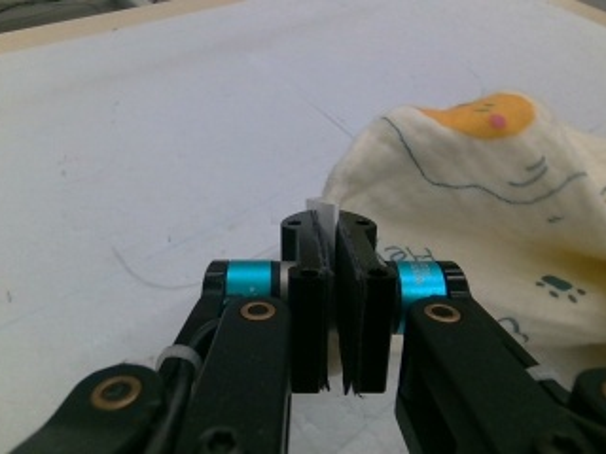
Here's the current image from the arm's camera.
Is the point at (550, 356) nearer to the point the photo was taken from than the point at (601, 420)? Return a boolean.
false
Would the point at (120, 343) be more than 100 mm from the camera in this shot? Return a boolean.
true
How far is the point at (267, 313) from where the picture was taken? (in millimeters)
70 mm
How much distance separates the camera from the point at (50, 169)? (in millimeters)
204 mm
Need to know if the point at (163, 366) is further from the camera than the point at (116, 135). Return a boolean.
false
